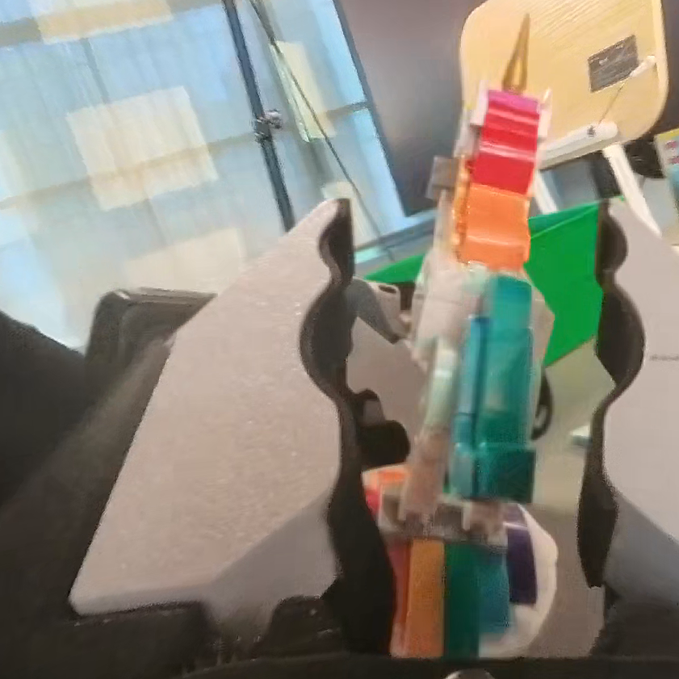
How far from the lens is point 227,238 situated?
305.4cm

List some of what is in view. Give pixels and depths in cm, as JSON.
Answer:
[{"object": "green bin", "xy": [557, 275], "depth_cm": 48.8}]

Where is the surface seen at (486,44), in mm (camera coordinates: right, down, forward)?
(198, -396, 801)

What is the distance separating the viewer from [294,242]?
11.9 centimetres

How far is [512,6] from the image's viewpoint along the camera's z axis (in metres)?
0.744

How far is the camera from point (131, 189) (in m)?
2.984

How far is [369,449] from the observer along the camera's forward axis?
0.783ft

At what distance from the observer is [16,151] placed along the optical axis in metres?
2.916

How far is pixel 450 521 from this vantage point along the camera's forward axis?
157mm

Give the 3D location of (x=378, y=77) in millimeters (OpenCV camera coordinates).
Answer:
(110, -677, 1600)

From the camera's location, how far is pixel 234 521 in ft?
0.247
